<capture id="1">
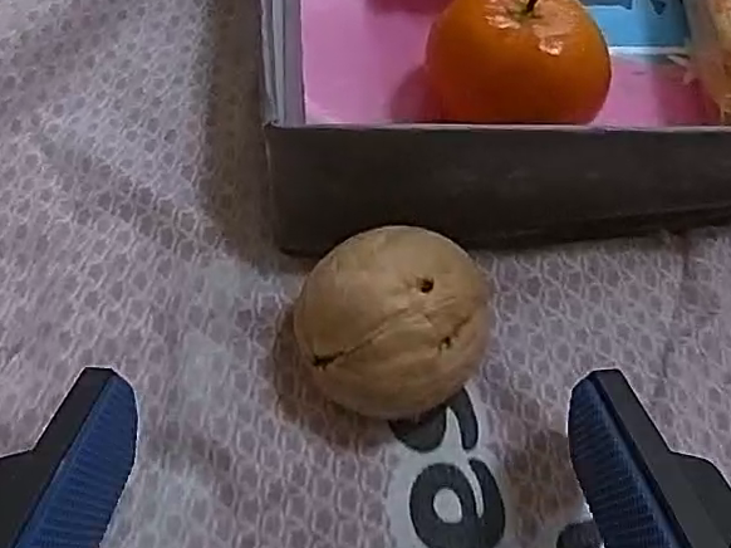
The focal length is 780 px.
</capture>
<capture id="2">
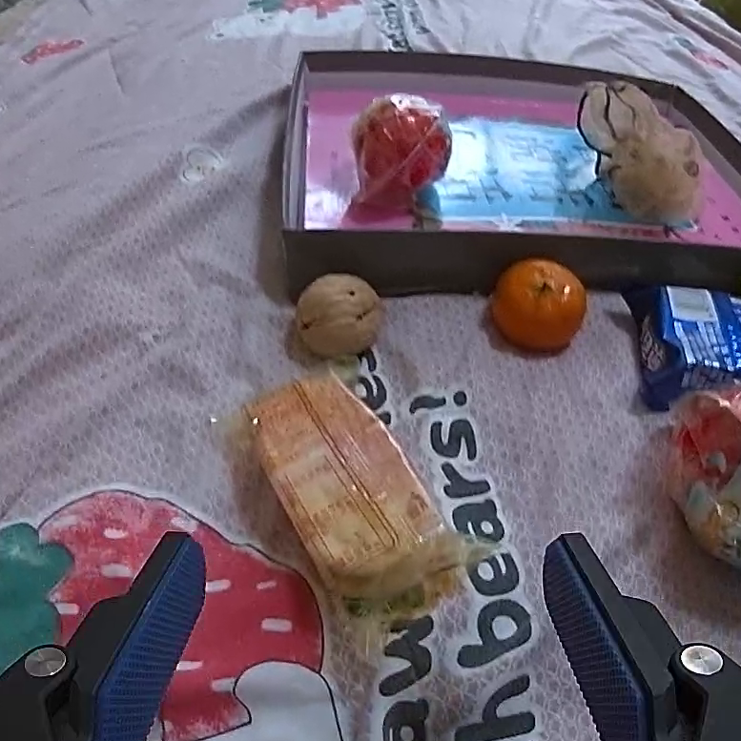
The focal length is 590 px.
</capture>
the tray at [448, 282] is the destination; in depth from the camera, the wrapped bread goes farther
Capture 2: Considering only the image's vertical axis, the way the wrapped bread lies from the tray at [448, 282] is down.
